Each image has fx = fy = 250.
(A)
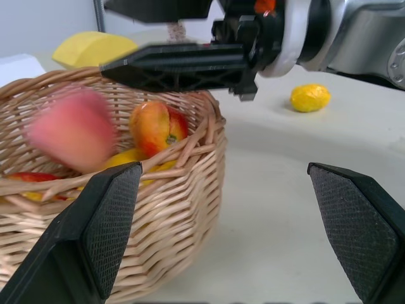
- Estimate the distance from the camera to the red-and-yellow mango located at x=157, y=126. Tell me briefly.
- 21.8 centimetres or so.
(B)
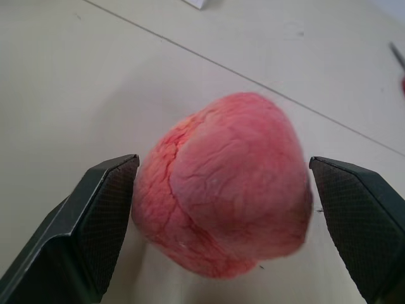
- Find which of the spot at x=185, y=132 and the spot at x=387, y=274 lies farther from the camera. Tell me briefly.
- The spot at x=185, y=132, by depth.
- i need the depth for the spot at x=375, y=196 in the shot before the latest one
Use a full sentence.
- The spot at x=375, y=196 in the shot before the latest one sits about 6.9 centimetres away.
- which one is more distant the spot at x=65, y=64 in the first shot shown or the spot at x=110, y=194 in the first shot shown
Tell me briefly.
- Farther: the spot at x=65, y=64 in the first shot shown
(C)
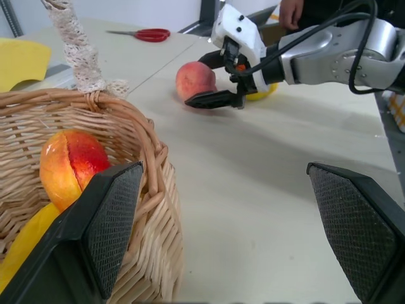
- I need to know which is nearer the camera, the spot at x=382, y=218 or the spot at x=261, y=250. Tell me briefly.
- The spot at x=382, y=218, by the look of it.
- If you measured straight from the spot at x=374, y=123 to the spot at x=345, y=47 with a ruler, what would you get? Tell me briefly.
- Roughly 17.5 centimetres in a straight line.
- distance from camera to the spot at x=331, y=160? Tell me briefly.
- Around 30.6 centimetres.
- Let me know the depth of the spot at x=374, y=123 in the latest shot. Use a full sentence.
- The spot at x=374, y=123 in the latest shot sits about 37.4 centimetres away.
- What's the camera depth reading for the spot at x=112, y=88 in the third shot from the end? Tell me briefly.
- Depth: 26.8 centimetres.
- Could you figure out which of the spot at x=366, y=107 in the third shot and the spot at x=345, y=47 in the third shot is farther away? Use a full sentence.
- The spot at x=366, y=107 in the third shot sits farther back.
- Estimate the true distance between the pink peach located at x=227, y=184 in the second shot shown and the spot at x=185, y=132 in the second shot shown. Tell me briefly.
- I'd say 2.6 centimetres.
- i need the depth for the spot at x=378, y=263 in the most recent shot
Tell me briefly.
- Around 6.3 centimetres.
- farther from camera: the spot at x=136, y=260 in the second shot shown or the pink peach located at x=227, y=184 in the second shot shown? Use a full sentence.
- The spot at x=136, y=260 in the second shot shown, it's more distant.
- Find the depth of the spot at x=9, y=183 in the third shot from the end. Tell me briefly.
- I'd estimate 10.9 centimetres.
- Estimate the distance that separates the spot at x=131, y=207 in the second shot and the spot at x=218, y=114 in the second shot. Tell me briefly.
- Just about 4.2 centimetres.
